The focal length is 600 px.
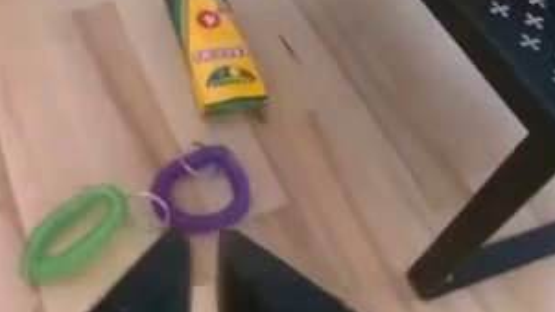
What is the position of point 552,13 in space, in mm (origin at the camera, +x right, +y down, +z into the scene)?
(91, -48, 223)

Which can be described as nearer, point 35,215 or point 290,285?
point 290,285

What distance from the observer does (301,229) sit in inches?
12.40

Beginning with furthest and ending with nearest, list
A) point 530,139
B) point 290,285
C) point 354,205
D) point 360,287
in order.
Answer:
point 354,205 > point 360,287 > point 530,139 > point 290,285

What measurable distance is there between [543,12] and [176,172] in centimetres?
17.8

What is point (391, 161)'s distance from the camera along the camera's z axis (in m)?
0.348

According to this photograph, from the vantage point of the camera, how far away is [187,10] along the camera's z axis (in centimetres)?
36.7

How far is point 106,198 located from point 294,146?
4.30 inches

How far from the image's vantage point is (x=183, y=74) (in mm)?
356

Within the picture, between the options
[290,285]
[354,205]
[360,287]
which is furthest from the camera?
[354,205]

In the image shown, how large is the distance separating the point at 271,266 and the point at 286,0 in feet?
1.109

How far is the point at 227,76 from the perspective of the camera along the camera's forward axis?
0.342 meters

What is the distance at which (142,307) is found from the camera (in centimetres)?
7.1

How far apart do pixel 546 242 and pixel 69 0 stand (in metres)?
0.310

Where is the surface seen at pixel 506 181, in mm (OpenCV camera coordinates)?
(77, 9, 226)

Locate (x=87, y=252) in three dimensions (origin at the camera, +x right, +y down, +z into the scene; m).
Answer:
(-0.093, 0.047, 0.282)

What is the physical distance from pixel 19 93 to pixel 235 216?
147 millimetres

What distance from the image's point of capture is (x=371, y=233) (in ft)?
1.054

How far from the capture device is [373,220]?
32.5 cm

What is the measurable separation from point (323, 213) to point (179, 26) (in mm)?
144

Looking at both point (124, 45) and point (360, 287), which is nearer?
point (360, 287)

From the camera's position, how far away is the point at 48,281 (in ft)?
0.899

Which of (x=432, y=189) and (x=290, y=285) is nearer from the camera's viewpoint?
(x=290, y=285)
